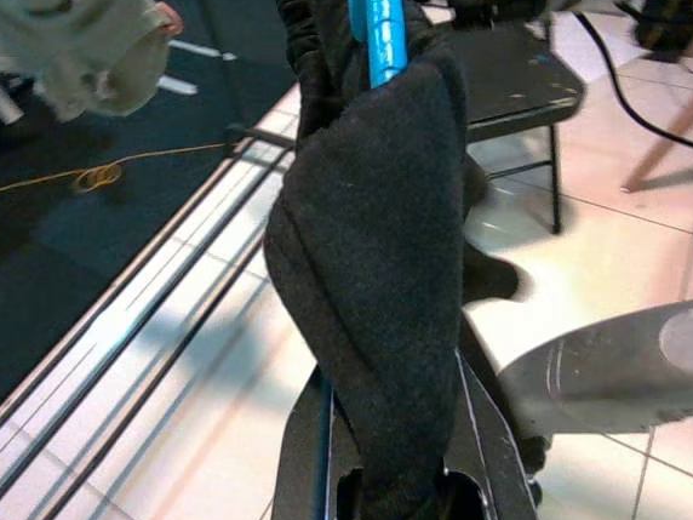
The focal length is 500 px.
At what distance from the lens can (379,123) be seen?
7.1 cm

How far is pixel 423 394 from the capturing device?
0.066 m

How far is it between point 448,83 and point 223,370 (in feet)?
3.147

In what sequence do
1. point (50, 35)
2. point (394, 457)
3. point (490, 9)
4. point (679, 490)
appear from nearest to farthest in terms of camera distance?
point (394, 457)
point (490, 9)
point (50, 35)
point (679, 490)

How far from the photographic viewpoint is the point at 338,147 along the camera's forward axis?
2.88 inches

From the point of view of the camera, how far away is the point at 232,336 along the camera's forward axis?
1.009 meters

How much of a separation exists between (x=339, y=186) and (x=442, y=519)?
1.87 inches

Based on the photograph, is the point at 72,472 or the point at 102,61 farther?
the point at 72,472

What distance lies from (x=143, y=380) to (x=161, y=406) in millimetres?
71

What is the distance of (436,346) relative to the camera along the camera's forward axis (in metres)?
0.069

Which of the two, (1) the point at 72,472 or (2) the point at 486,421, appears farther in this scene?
(1) the point at 72,472

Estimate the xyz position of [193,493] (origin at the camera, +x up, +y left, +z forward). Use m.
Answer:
(-0.404, 0.265, 0.842)

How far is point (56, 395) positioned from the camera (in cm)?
94.3

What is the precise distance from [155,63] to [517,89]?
61.9 cm

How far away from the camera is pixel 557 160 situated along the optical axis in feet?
3.402

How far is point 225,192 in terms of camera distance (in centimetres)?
124.0

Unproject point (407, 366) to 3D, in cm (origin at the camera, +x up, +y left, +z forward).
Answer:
(-1.4, -0.8, 6.6)

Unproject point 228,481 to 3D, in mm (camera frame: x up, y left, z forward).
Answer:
(-385, 205, 848)

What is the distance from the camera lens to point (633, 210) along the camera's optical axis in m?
1.112

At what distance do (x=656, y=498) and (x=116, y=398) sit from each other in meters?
0.970

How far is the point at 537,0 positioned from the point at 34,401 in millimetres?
1054

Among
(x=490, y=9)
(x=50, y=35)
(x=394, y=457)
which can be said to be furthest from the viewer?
(x=50, y=35)

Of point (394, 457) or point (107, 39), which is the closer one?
point (394, 457)
